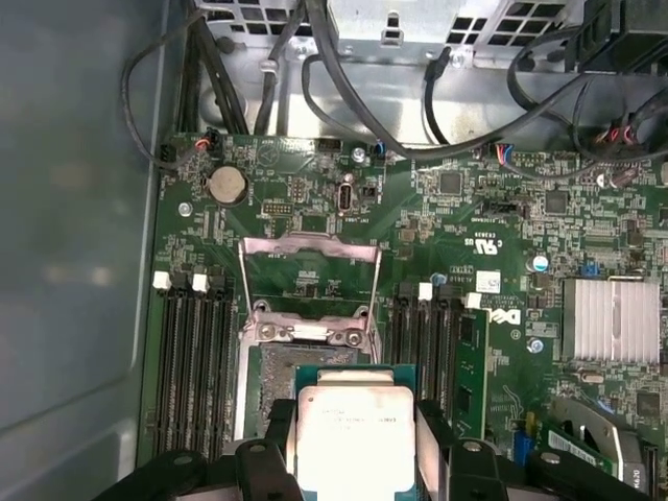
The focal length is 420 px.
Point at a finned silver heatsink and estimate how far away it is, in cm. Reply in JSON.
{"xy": [611, 317], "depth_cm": 20.8}
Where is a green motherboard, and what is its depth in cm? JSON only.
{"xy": [481, 245], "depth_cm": 22.5}
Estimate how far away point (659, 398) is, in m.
0.218
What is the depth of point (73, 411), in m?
0.171
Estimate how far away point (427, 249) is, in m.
0.226
